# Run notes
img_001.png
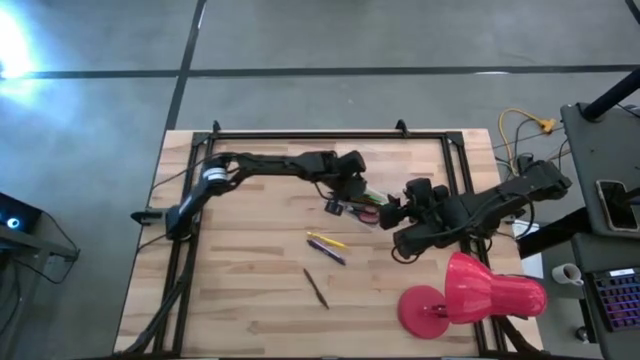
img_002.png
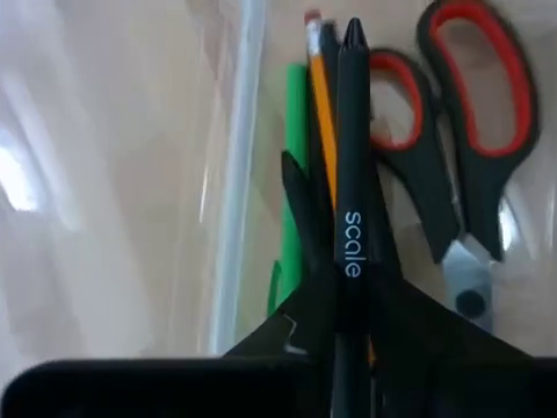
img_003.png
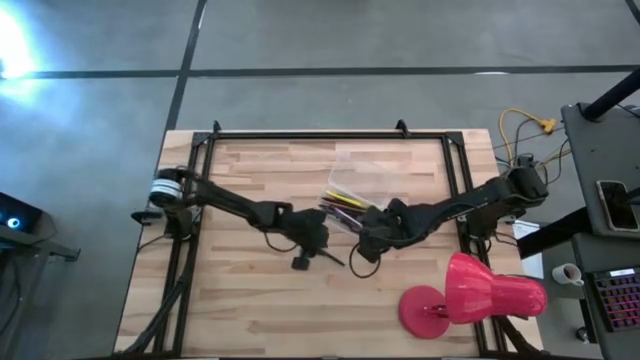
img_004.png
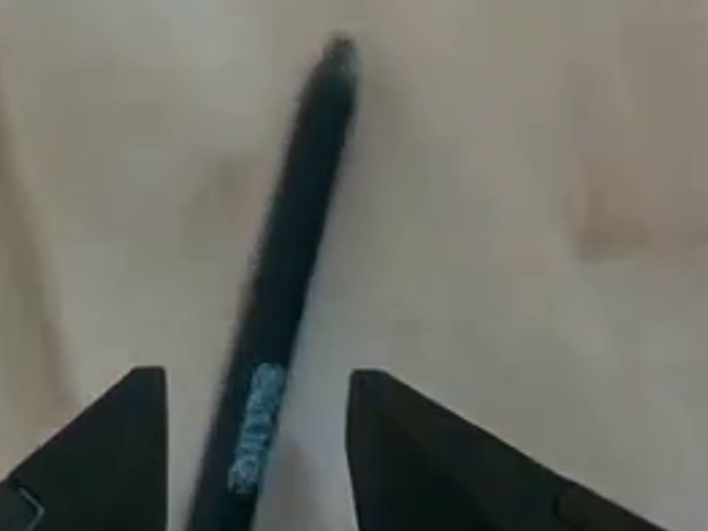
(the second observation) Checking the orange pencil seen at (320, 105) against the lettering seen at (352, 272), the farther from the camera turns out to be the orange pencil.
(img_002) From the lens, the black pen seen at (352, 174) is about 10.0 centimeters away.
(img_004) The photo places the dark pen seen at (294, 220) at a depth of 15.1 centimeters.
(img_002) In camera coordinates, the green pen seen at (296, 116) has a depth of 16.0 centimeters.
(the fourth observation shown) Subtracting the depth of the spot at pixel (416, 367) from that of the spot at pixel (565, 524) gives -8.1 centimeters.
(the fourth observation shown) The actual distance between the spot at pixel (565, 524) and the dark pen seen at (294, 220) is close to 8.8 centimeters.
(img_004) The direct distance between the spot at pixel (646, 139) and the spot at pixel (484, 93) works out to 3.1 centimeters.
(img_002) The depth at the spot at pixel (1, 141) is 24.9 centimeters.
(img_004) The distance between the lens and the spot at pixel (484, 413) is 15.1 centimeters.
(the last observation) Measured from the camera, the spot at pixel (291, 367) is 14.7 centimeters away.
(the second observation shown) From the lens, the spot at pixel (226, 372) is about 3.5 centimeters away.
